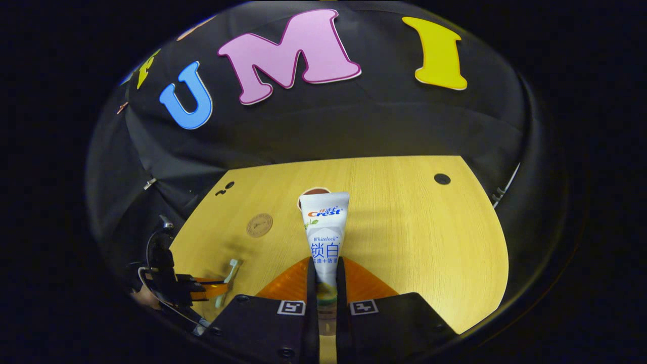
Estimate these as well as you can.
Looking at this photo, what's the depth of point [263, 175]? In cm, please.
approximately 65.3 cm
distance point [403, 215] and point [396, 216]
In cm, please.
approximately 1.7 cm
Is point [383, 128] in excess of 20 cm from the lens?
yes
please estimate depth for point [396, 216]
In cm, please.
approximately 34.5 cm
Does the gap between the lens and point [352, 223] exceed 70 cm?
no
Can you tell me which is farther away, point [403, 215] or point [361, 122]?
point [361, 122]
